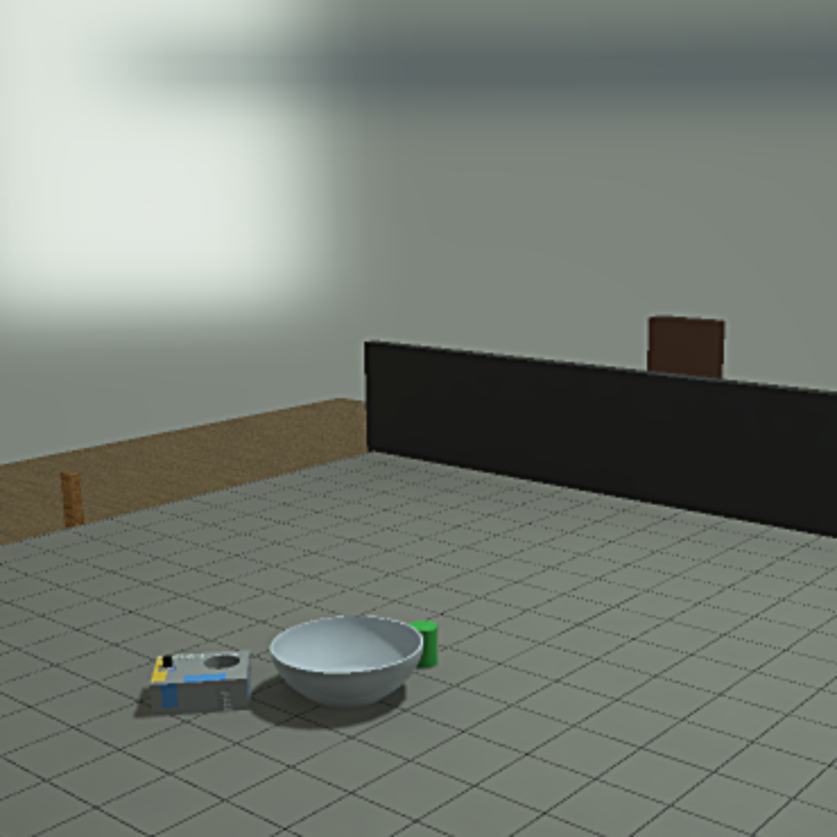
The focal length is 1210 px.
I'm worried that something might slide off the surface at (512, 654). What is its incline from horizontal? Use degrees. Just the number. 0
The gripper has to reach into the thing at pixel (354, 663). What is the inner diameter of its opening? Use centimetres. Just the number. 10.7
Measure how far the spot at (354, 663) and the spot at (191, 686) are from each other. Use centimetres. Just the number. 12.8
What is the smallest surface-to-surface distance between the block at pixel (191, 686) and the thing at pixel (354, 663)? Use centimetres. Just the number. 1.9
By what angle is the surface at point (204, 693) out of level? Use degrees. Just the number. 88
